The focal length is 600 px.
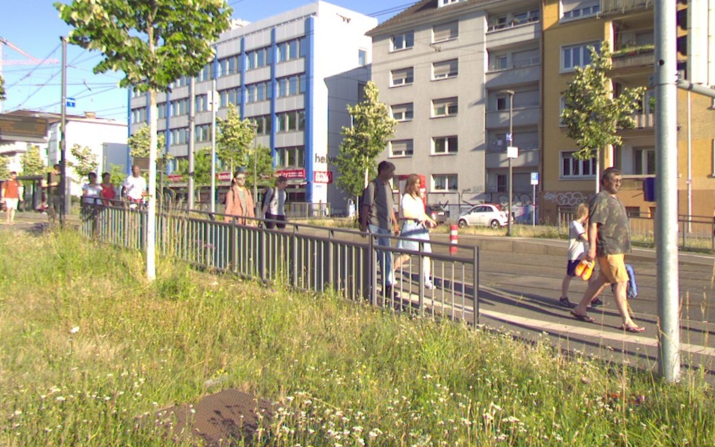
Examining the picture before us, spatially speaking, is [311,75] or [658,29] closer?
[658,29]

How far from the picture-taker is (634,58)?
32169 mm

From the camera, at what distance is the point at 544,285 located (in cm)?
1012

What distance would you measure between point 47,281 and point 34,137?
40.0ft

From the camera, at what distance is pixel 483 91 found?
137 ft

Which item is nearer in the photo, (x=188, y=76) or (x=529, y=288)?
(x=188, y=76)

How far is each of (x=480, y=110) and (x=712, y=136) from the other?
15.8 m

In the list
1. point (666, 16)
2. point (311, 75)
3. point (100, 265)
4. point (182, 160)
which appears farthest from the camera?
point (182, 160)

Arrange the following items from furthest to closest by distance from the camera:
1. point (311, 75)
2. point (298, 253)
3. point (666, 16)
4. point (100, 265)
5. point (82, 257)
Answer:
point (311, 75) → point (82, 257) → point (100, 265) → point (298, 253) → point (666, 16)

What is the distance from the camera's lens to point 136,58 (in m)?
7.98

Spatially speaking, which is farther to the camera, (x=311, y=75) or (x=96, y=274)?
(x=311, y=75)

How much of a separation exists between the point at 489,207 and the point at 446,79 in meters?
12.2

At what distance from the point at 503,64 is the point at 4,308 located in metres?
41.0

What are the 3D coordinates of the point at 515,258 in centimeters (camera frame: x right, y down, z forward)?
(392, 84, 1489)

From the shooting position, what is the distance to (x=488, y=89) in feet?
138

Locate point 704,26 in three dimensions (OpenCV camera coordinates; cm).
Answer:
(338, -186, 565)

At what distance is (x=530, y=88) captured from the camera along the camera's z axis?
4032cm

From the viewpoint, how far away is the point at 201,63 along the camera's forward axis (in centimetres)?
816

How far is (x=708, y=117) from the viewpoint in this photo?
2963 cm

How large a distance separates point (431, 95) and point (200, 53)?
37.6 metres

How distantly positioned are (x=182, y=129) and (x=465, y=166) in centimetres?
3958

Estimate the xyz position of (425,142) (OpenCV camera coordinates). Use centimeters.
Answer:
(515, -598, 4537)

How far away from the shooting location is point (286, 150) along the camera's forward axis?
188ft
